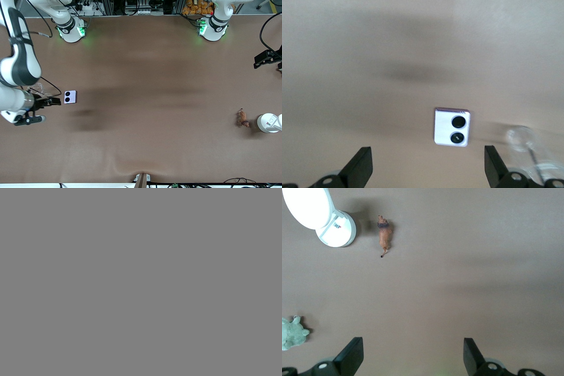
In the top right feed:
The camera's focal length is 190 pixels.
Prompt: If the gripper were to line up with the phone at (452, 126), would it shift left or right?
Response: Right.

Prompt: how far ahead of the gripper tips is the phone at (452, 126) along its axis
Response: About 25.0 centimeters.

